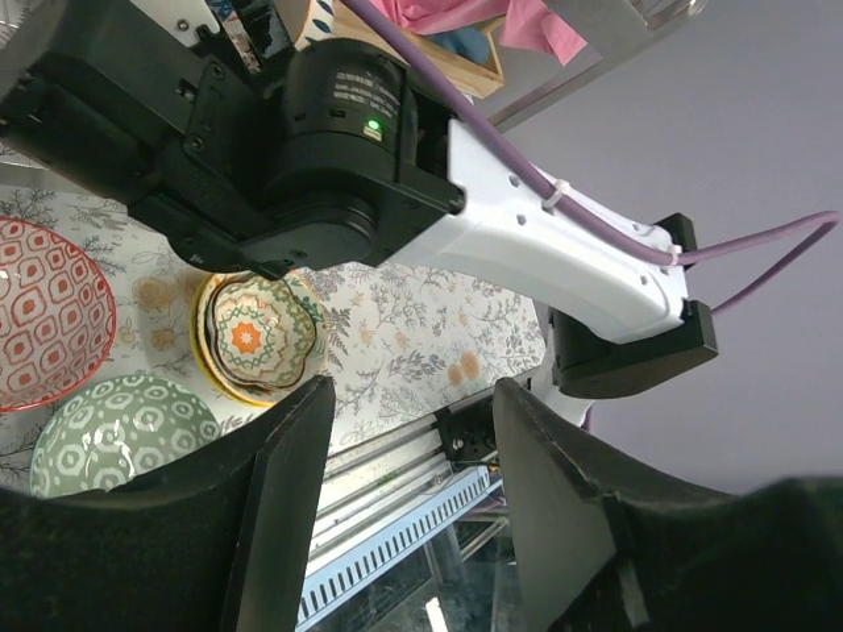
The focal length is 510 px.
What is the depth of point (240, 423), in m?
0.45
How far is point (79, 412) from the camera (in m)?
0.32
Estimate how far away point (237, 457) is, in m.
0.09
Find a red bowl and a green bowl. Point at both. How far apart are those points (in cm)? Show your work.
Red bowl: pixel (57, 299), depth ≈ 34.6 cm
Green bowl: pixel (124, 427), depth ≈ 36.0 cm
Difference across the image ≈ 9.8 cm
Depth difference = 36.0 − 34.6 = 1.4 cm
Distance = √(difference across the image² + depth difference²) = √(9.8² + 1.4²) = 9.9 cm
